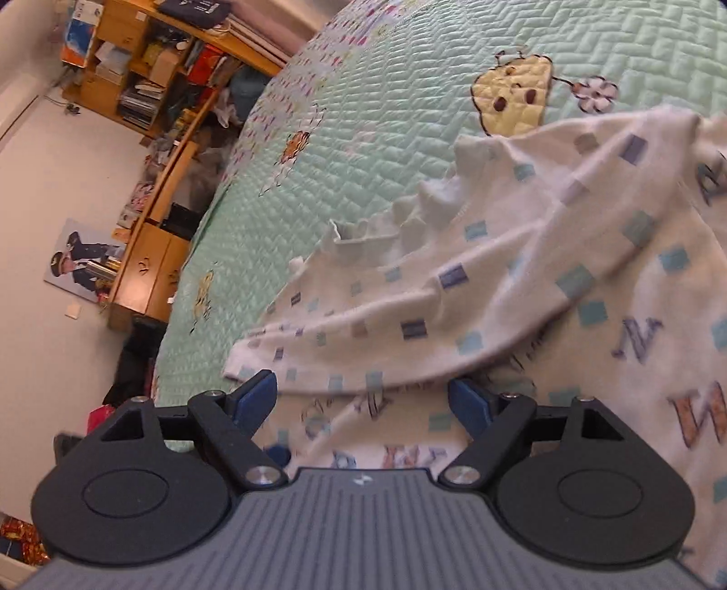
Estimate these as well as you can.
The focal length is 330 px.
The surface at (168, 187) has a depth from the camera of 145.5 centimetres.
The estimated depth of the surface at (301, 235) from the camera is 36.3 centimetres.
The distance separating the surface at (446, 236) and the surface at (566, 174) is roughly 8.0 centimetres.
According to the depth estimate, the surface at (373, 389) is 18.6 centimetres from the camera.
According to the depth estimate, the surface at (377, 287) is 22.3 centimetres from the camera.
